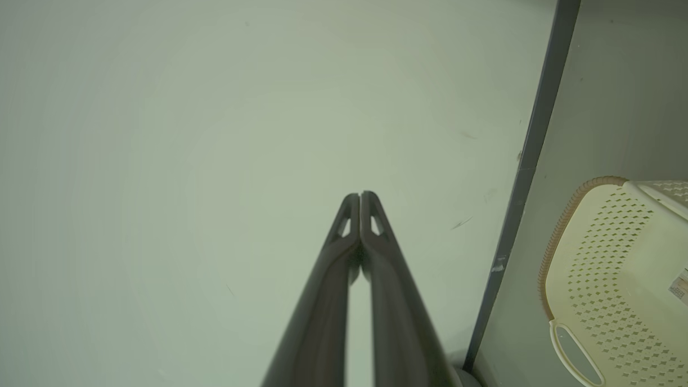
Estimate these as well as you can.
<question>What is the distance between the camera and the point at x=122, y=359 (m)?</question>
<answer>About 0.873 metres</answer>
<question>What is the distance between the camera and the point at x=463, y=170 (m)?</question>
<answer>About 0.630 metres</answer>
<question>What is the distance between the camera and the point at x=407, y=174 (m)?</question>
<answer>About 0.626 metres</answer>
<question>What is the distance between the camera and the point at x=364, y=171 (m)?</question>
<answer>About 0.614 metres</answer>
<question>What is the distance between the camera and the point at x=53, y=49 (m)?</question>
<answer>About 0.421 metres</answer>
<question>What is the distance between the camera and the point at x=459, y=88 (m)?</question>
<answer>About 0.527 metres</answer>
